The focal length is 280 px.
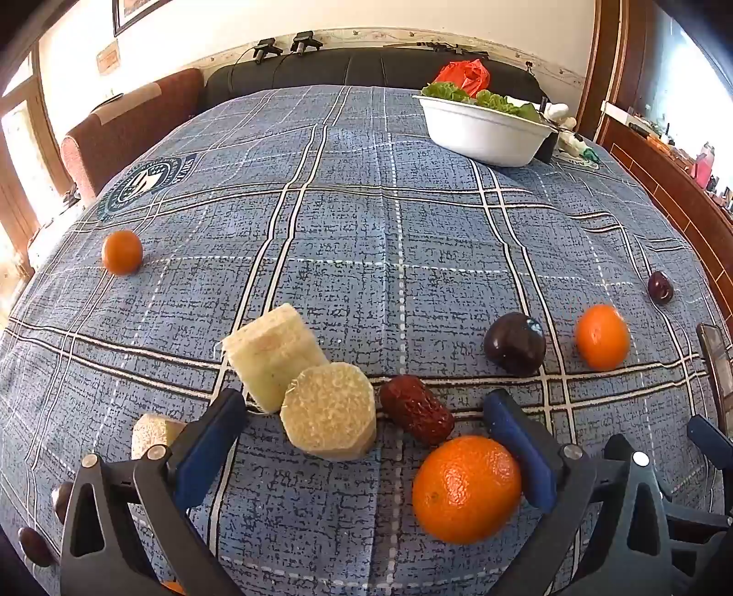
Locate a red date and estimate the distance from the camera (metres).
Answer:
[416, 415], 0.094 metres

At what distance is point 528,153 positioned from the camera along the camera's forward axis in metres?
0.201

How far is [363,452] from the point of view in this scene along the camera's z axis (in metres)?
0.087

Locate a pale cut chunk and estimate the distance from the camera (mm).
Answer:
(329,411), 80 mm

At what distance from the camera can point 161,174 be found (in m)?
0.258

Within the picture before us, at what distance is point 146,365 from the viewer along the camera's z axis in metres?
0.117

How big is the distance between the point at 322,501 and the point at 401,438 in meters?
0.040

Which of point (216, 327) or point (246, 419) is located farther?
point (216, 327)

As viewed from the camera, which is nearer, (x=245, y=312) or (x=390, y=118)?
(x=245, y=312)

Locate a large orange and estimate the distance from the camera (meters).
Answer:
(467, 488), 0.068 meters

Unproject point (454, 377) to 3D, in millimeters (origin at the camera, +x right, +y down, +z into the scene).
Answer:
(40, 30, 118)

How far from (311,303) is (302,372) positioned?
60mm

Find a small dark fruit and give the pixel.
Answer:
(661, 287)

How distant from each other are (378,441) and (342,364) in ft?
0.128

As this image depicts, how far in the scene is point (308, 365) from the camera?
9.1 centimetres

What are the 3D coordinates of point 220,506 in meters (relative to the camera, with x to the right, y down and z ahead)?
(-0.058, 0.079, 0.081)

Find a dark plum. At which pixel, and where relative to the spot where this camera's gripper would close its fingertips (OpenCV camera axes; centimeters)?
(516,343), offset (6.4, -2.0, -2.3)

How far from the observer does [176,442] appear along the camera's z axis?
0.068m

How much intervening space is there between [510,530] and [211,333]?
0.167m

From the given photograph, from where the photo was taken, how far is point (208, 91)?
3.310 feet

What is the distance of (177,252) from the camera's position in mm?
167

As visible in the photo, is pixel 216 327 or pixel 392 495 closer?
pixel 392 495
